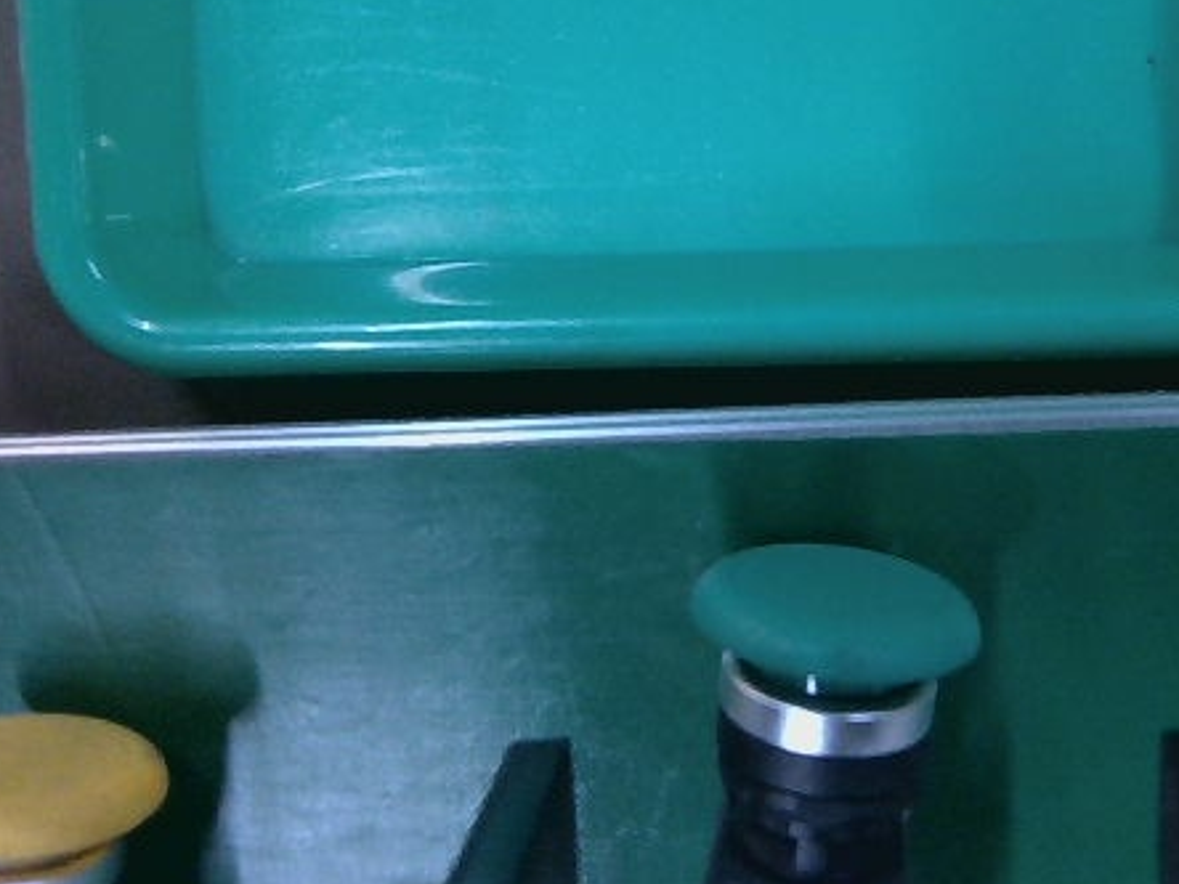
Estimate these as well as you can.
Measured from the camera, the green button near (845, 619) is 0.178 m away.
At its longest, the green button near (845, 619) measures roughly 0.042 m.
